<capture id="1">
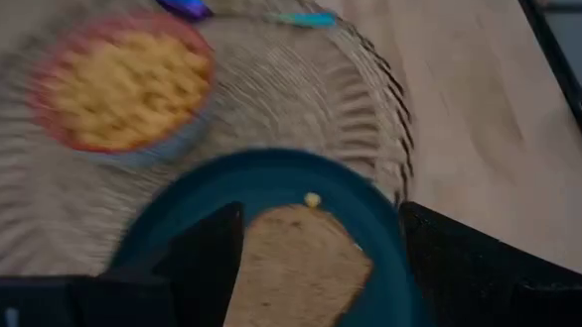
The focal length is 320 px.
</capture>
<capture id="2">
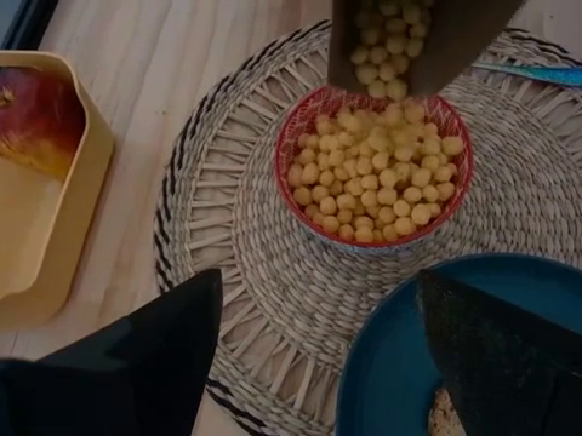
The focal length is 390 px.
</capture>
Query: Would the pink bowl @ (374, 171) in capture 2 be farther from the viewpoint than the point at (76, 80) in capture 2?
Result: no
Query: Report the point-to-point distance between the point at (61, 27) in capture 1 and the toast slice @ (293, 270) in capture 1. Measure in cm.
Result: about 32.1 cm
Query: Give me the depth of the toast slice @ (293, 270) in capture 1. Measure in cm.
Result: about 21.0 cm
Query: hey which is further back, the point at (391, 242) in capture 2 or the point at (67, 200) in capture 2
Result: the point at (67, 200) in capture 2
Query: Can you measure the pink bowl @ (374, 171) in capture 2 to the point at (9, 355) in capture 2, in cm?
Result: about 29.7 cm
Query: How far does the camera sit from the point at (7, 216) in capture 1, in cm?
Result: about 23.8 cm
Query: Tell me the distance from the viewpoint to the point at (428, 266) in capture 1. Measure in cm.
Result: about 8.6 cm
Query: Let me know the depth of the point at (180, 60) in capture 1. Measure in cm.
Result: about 22.6 cm
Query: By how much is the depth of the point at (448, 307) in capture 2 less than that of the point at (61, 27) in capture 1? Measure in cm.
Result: 22.5 cm
